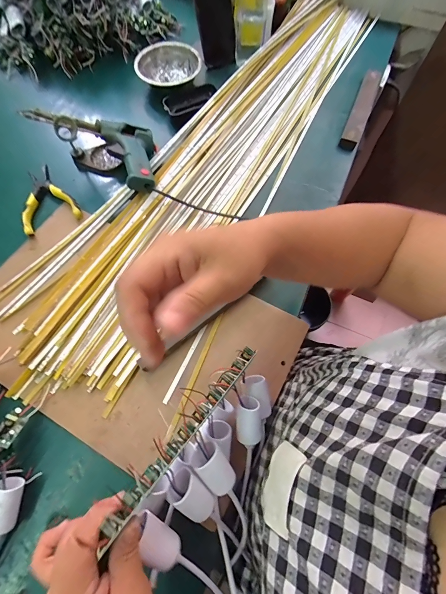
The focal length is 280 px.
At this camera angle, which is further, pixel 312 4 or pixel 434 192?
pixel 434 192

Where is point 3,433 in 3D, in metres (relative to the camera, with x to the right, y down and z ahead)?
(-0.241, 0.149, 0.306)

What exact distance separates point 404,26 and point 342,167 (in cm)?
34.5

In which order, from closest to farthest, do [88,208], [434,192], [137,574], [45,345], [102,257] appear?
1. [137,574]
2. [45,345]
3. [102,257]
4. [88,208]
5. [434,192]

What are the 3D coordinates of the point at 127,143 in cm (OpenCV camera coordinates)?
(-15.1, -24.2, 44.2)

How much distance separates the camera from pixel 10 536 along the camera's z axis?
301 mm

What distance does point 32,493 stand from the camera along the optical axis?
0.318 meters

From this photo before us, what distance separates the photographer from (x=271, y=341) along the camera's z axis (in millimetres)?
377

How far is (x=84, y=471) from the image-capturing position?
32.3 cm

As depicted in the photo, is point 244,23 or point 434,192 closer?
point 244,23

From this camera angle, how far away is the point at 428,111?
25.63 inches

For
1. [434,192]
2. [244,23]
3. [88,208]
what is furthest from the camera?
[434,192]

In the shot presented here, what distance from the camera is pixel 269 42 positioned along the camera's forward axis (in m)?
0.532

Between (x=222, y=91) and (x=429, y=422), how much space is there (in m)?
0.577

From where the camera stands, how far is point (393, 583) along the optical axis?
6.30 inches

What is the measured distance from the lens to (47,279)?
1.346ft

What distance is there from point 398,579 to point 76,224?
1.706 ft

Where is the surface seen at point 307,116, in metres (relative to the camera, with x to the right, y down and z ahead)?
(0.155, -0.333, 0.516)

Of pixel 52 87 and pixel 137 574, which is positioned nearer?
pixel 137 574

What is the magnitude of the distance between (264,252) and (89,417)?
29.9cm

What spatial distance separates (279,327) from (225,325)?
7.5 cm

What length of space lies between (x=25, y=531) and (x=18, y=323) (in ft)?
0.789

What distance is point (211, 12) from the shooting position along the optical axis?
0.510 metres
